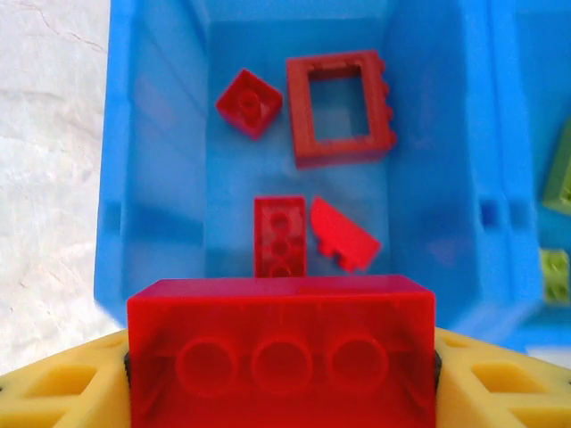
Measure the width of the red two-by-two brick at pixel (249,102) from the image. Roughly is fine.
approximately 35 millimeters
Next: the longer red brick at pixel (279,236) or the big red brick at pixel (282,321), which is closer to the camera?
the big red brick
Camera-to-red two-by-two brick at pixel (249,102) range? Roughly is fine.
approximately 228 millimeters
